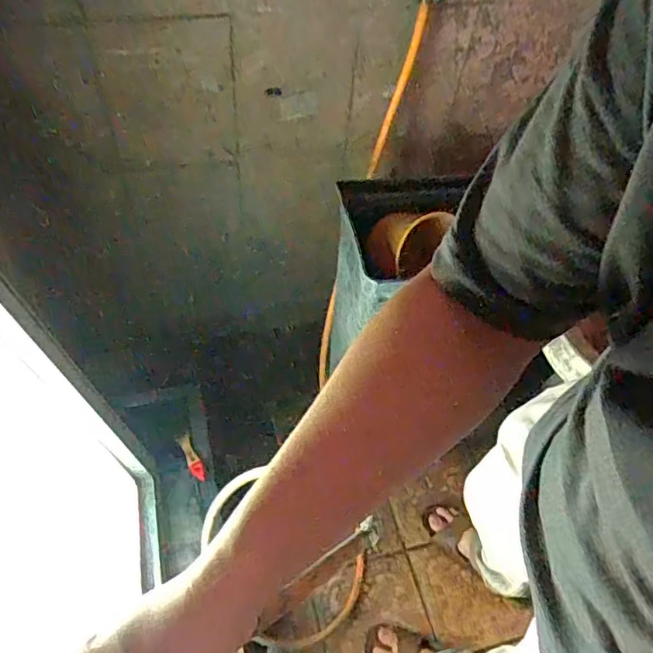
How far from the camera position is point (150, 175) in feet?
3.28

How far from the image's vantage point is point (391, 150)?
1.01 meters

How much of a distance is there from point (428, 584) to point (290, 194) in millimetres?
796

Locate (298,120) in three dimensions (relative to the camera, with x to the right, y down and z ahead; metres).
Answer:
(-0.047, -0.352, 0.977)

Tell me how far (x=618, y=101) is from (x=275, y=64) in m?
0.81

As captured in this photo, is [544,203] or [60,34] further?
[60,34]

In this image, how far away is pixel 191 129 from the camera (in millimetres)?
961

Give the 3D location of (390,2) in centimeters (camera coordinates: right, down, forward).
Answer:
(10.4, -52.5, 92.7)

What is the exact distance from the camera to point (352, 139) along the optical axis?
1081mm

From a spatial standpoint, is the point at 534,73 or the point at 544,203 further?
the point at 534,73

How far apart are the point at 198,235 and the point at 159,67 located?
360 mm

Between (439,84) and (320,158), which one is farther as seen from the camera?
(320,158)

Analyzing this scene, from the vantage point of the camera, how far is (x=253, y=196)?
44.05 inches

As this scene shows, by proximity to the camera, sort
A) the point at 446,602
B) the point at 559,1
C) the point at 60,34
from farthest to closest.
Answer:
1. the point at 446,602
2. the point at 559,1
3. the point at 60,34

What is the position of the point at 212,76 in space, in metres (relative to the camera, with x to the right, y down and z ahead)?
(-0.183, -0.399, 0.913)

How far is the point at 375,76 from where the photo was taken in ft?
3.20

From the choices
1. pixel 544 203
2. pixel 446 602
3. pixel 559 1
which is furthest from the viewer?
pixel 446 602

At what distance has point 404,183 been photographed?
0.98 m

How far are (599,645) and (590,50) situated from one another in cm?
34.8

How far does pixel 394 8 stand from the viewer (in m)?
0.93

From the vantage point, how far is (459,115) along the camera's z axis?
1043 mm

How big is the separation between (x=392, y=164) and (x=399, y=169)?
0.02 meters

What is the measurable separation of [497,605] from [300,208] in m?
0.86
